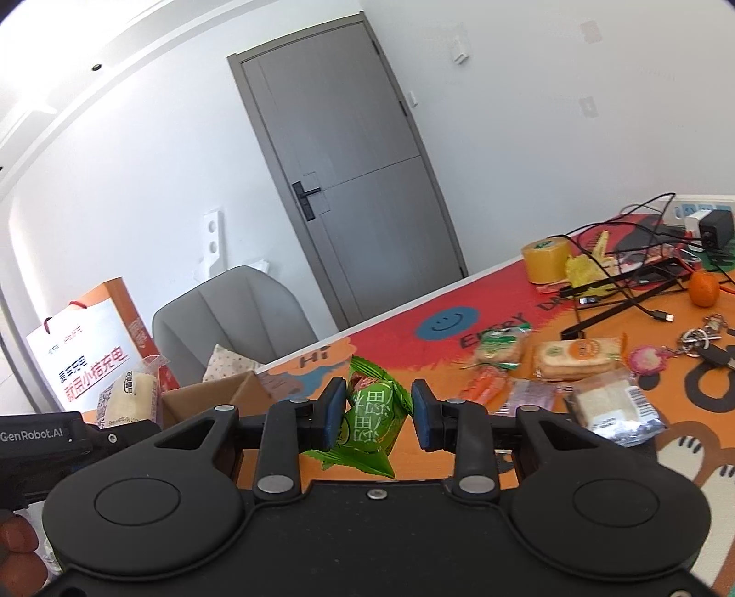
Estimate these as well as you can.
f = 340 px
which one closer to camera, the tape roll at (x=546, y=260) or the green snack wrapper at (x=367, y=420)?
the green snack wrapper
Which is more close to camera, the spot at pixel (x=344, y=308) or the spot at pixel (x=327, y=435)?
the spot at pixel (x=327, y=435)
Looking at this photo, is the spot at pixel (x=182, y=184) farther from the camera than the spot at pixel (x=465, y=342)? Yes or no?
yes
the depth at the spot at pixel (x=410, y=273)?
207.0 centimeters
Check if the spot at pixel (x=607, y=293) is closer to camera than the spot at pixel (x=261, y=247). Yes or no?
yes
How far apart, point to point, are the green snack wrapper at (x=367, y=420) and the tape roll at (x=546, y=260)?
42.5 centimeters
